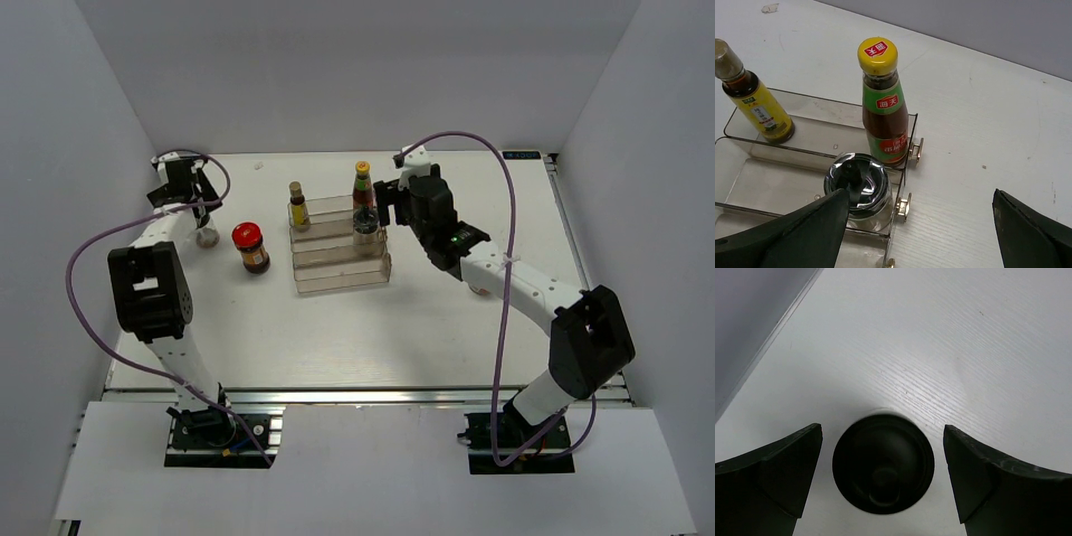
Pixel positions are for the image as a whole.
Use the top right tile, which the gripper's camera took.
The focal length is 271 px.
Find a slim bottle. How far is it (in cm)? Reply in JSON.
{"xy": [753, 94], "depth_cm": 29.5}
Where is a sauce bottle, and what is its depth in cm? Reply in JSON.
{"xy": [884, 108], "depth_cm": 26.3}
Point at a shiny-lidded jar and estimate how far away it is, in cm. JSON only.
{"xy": [857, 193], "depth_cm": 25.2}
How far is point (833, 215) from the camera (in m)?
0.128
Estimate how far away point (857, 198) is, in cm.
25.1
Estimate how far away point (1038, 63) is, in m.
0.470
